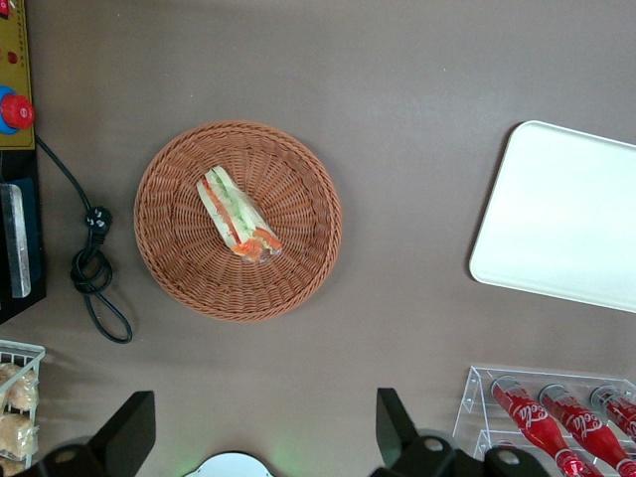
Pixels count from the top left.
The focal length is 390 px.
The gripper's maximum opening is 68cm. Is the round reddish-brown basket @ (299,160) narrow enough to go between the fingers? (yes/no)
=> yes
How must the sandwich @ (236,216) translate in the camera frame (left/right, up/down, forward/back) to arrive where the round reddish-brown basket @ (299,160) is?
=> 8.8cm to the right; 7.9cm up; 0.7cm forward
